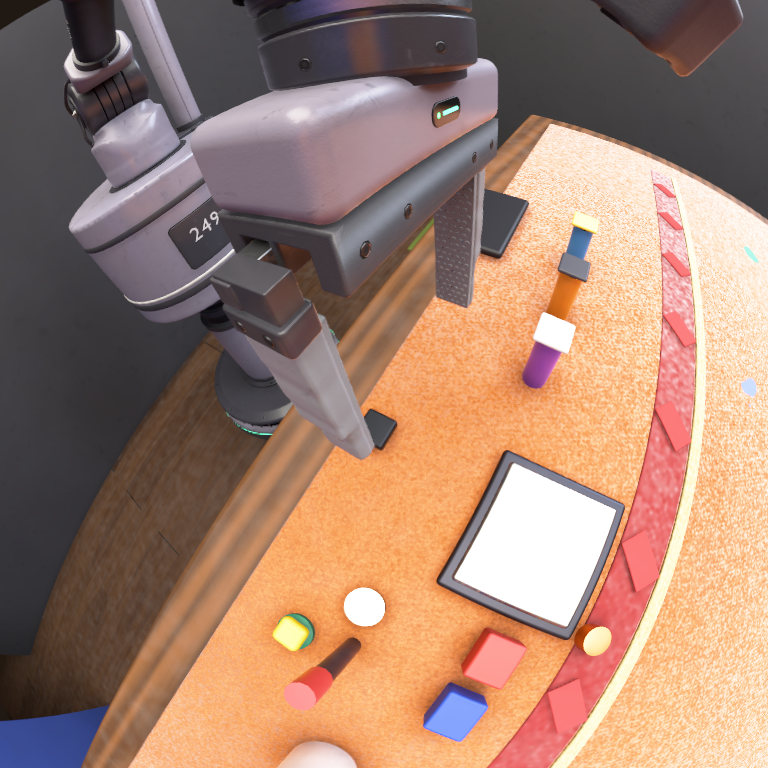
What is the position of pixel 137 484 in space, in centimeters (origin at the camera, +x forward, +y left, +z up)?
(113.1, 103.5, -42.2)

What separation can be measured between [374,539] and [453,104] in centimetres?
30.9

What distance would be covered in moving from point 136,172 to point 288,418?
0.46m

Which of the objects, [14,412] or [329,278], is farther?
[14,412]

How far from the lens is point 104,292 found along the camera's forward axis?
3.013 ft

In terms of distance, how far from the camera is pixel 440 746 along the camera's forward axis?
0.584 ft

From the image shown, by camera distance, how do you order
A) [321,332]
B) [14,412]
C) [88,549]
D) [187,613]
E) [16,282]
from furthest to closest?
[88,549] → [14,412] → [16,282] → [187,613] → [321,332]

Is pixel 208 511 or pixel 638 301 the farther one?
pixel 208 511

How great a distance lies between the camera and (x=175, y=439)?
1.21 meters

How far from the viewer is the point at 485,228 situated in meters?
0.45

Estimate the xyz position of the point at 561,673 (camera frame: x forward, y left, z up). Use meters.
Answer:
(0.196, -0.158, -0.258)

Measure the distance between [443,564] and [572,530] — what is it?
0.391ft

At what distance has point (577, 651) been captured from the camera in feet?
0.67

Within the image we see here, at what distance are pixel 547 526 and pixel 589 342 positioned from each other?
222 mm

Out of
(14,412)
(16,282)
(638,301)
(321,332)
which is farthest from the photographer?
(14,412)

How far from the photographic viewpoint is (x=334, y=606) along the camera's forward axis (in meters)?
0.26

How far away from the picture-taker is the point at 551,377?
33.9 cm

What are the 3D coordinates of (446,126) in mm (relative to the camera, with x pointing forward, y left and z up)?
(80, -18, 76)

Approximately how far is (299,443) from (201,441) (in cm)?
105.3

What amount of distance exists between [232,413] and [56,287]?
0.80m

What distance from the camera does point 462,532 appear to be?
0.28m

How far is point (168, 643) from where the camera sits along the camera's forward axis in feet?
0.83

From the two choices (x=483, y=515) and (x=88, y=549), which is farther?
(x=88, y=549)
